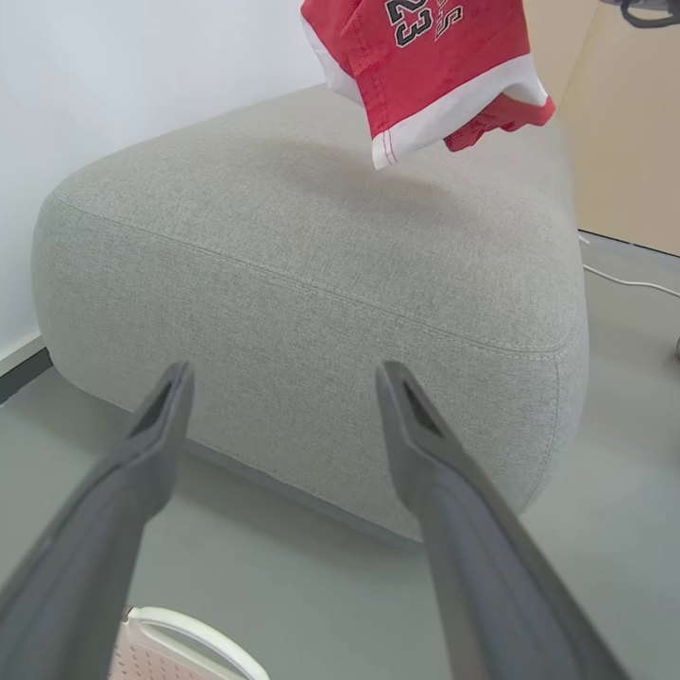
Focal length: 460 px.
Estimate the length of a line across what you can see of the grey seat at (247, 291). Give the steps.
Physical size ≈ 51.9 cm
Edges: (31, 255), (588, 350)
Apparent size = √((588 − 31)² + (350 − 255)²) = 565 px
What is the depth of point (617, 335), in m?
0.926
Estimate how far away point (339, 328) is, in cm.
36.8
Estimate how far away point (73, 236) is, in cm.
42.6
